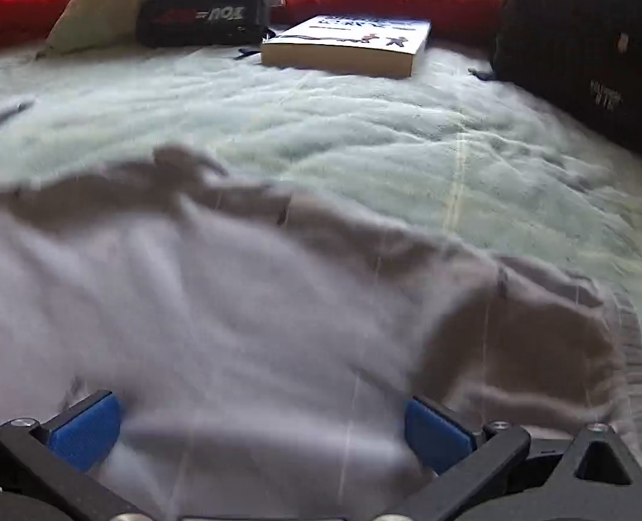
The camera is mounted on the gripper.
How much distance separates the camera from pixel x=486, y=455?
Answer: 3 inches
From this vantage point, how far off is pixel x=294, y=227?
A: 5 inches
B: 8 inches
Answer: B
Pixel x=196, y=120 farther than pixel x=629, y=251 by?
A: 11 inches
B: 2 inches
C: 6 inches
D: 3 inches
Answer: D
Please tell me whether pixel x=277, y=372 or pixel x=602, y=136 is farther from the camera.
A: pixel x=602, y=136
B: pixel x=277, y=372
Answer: A
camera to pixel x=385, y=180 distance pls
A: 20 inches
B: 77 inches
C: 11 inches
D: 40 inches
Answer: C
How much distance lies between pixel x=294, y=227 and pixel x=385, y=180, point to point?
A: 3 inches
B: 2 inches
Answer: A
